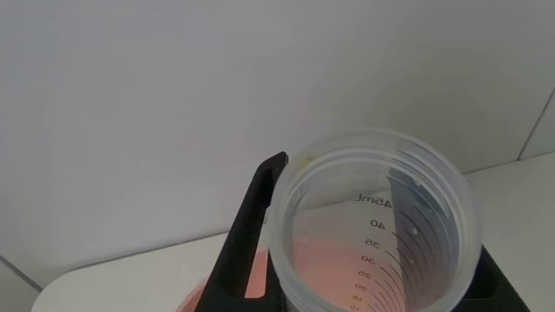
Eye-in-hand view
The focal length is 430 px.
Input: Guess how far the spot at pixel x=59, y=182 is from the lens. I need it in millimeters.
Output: It's about 253 millimeters away.
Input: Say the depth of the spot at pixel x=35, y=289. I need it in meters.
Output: 0.329 meters or so.
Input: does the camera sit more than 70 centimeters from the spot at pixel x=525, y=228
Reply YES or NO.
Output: NO
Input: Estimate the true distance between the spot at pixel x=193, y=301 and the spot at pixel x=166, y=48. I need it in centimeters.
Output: My estimate is 12.8 centimeters.
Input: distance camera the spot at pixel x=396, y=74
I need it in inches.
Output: Looks like 9.9 inches.
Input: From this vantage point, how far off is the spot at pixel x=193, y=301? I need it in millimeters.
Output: 221 millimeters from the camera.
